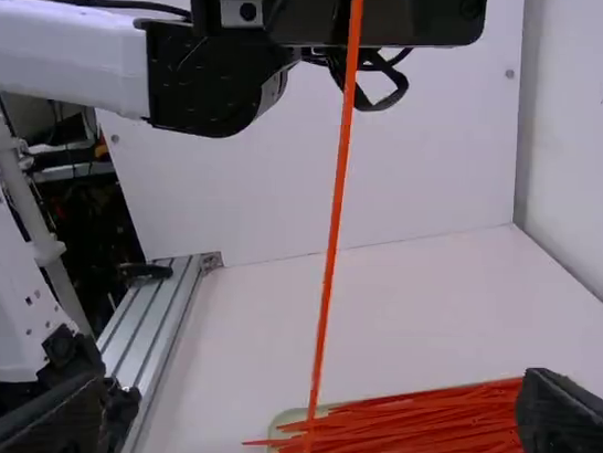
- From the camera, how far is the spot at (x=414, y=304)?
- roughly 70.0 cm
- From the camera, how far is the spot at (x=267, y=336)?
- roughly 68.6 cm
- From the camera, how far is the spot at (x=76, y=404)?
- roughly 8.4 cm
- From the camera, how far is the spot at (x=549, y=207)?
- roughly 78.9 cm
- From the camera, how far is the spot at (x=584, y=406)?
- roughly 7.1 cm
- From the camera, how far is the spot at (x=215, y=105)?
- roughly 23.9 cm
